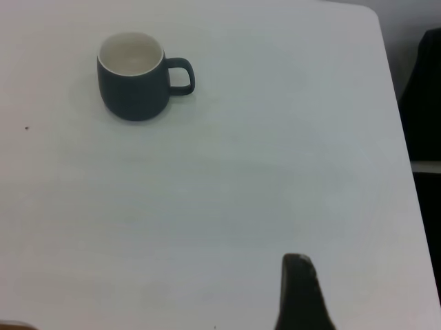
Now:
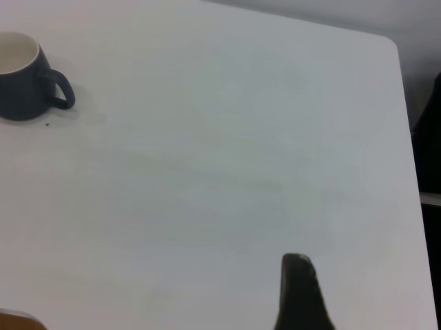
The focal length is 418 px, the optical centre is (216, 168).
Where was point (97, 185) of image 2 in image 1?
[83, 185]
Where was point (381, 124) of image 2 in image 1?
[367, 96]
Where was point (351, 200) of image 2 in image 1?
[341, 176]
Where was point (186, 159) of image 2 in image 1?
[171, 149]
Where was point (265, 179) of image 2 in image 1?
[254, 162]
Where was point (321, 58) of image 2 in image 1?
[301, 33]
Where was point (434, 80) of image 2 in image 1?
[418, 44]
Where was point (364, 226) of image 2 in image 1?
[357, 201]
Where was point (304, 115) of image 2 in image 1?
[288, 94]
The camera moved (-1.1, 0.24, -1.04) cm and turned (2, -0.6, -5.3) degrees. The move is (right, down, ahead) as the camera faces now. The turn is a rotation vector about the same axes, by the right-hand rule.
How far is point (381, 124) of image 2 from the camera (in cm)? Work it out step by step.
Match in image 1: (367, 96)
Lens distortion: small
Without the rotation = (367, 96) rotated by (-2, 0.6, 5.3) degrees = (377, 125)
Parallax in x = 377 − 381 = -4 px, too small to triangulate
Depth ≈ 63.8 cm
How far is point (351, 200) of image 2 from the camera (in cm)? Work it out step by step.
Match in image 1: (341, 176)
Lens distortion: small
Without the rotation = (341, 176) rotated by (-2, 0.6, 5.3) degrees = (344, 202)
Parallax in x = 344 − 351 = -7 px, too small to triangulate
Depth ≈ 55.8 cm
